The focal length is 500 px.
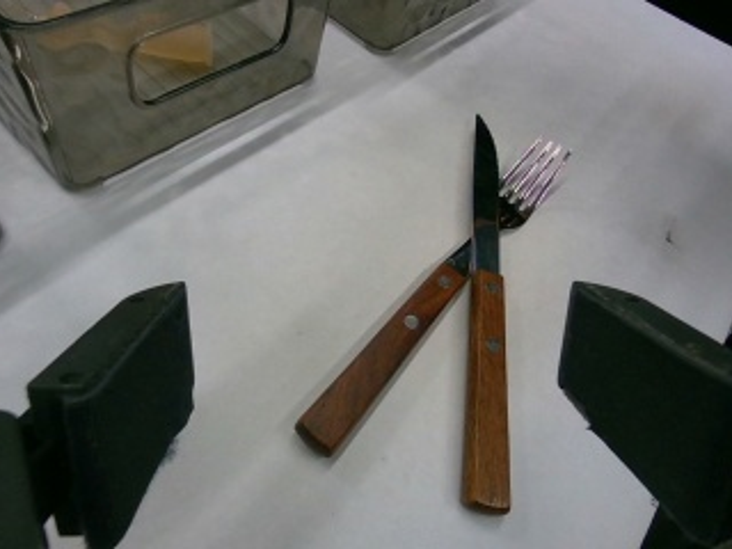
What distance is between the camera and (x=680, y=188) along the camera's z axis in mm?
313

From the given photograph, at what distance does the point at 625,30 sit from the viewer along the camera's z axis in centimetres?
41.0

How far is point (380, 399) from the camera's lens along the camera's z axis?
0.623ft

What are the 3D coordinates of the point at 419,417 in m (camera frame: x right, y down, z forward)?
(0.020, 0.054, 0.190)

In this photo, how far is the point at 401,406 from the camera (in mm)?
191

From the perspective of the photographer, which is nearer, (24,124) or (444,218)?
(24,124)

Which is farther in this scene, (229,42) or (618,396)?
(229,42)

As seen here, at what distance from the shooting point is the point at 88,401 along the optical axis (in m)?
0.060

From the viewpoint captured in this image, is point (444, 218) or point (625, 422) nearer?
point (625, 422)

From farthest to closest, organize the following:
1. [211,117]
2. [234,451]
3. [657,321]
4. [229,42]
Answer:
1. [229,42]
2. [211,117]
3. [234,451]
4. [657,321]

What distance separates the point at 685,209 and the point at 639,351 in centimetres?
27.0

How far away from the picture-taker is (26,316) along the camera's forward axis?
0.171 metres

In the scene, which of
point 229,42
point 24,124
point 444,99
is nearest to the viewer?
point 24,124

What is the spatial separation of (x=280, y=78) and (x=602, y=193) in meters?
0.191

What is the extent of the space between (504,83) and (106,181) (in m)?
0.247

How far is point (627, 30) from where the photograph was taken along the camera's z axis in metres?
0.410

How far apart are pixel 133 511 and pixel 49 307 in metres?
0.134

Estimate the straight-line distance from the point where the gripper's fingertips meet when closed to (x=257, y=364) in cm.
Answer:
8.7

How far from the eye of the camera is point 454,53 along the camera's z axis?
1.078ft

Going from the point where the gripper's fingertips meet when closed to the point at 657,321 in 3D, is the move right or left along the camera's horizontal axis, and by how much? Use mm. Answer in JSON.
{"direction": "right", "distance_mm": 43}

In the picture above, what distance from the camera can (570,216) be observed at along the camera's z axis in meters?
0.273

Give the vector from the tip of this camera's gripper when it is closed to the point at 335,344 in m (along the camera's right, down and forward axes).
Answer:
(-0.016, 0.020, 0.084)

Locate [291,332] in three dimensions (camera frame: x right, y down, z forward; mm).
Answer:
(-30, 23, 195)

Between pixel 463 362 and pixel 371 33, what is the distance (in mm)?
210

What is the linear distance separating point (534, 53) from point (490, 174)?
150mm

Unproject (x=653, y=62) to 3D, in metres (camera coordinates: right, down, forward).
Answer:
(0.221, -0.163, 0.393)

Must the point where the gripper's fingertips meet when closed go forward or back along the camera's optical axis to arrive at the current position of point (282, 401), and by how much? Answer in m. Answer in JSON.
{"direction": "forward", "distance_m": 0.066}
